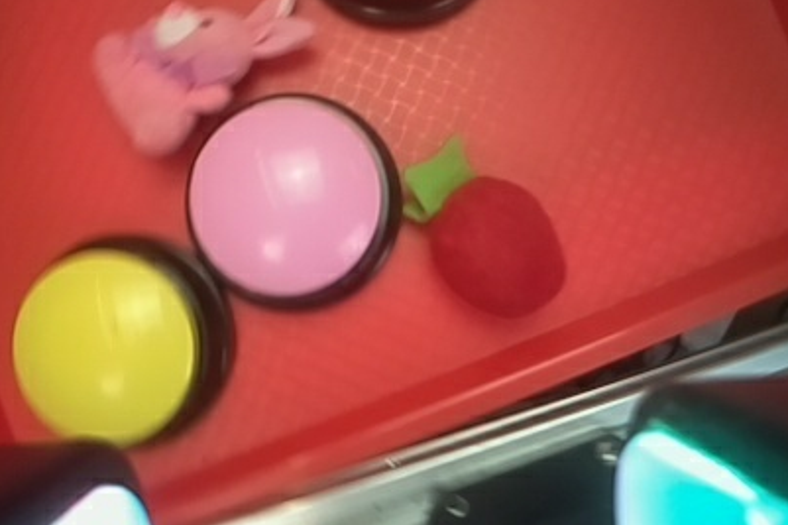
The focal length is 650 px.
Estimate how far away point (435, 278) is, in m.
0.26
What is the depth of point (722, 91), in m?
0.27
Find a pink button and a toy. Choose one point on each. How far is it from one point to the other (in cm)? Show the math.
Pink button: pixel (285, 197), depth: about 23.6 cm
Toy: pixel (177, 65), depth: about 24.1 cm
Gap in the image plane: about 6.5 cm
Depth gap = 24.1 - 23.6 = 0.5 cm
Distance = sqrt(gap in the image plane^2 + depth gap^2) = sqrt(6.5^2 + 0.5^2) = 6.5 cm
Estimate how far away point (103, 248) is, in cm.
24.3
